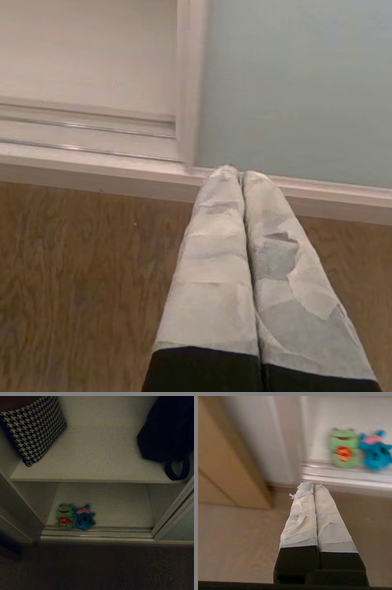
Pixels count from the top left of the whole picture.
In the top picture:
**Estimate how far from the lens the point at (3, 164) is. Use centimetres. Roughly is fine.**
76 cm

**Let me know the depth of the point at (179, 146). Use centimetres. Roughly is fine.**
71 cm

**Looking at this photo, what's the depth of the point at (100, 58)? Use centimetres. Roughly is fine.**
83 cm

